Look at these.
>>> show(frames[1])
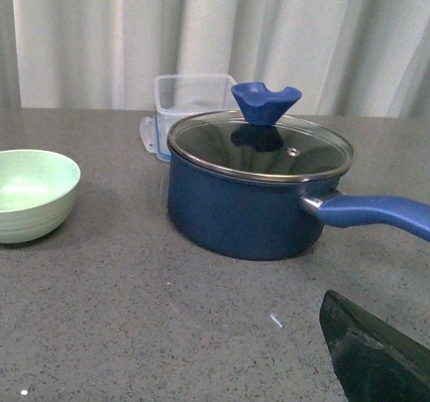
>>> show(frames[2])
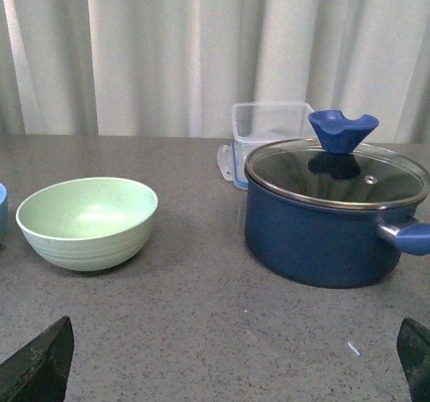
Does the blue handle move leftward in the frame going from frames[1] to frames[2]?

no

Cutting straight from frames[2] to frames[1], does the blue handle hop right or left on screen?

left

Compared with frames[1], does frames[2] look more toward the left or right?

left

